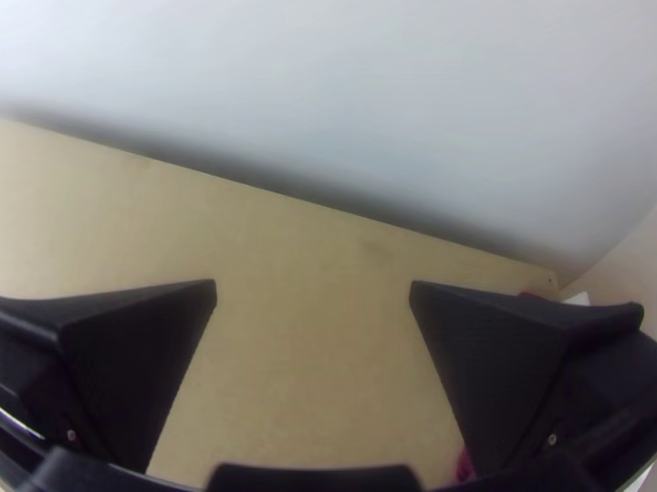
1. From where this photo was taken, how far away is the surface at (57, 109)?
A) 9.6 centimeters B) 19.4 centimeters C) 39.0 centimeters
C
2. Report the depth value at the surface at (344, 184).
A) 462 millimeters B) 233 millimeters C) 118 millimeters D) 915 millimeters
A
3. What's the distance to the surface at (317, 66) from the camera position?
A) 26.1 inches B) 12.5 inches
B
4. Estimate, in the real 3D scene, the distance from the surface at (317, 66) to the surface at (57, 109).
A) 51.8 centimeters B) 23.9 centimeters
A
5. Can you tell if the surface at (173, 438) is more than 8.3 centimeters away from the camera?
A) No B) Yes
B
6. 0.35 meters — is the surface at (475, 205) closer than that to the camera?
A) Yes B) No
B
